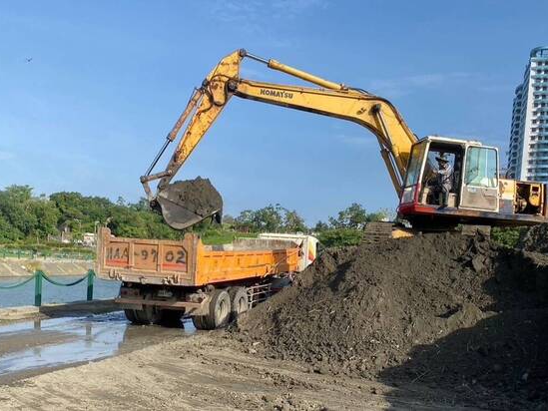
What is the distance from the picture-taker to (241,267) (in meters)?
13.3

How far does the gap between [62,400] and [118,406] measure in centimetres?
64

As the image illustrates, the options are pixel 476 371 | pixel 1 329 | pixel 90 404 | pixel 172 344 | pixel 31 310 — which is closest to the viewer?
pixel 90 404

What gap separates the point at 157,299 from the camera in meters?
12.2

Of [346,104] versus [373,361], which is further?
[346,104]

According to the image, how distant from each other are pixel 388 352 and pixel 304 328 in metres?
1.55

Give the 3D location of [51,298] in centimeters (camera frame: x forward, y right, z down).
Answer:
(2292, -898, 377)

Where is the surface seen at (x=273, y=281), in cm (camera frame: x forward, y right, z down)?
(1582, -3, 214)

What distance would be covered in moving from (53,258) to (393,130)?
46668mm

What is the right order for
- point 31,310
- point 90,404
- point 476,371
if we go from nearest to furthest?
point 90,404, point 476,371, point 31,310

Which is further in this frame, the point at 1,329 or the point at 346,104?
the point at 346,104

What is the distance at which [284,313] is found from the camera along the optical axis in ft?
32.7

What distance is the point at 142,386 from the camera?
6906 millimetres

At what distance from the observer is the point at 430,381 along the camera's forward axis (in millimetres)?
7243

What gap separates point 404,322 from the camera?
860 centimetres

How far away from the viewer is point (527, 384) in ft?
22.8

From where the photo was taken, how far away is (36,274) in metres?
14.7

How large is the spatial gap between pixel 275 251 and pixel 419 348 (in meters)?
7.87

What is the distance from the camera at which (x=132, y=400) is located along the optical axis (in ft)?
20.6

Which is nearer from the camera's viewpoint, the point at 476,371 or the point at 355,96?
the point at 476,371

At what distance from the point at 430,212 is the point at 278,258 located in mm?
5087

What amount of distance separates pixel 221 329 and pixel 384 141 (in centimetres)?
632

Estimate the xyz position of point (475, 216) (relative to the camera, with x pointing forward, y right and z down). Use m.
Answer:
(12.04, 4.31, 0.25)
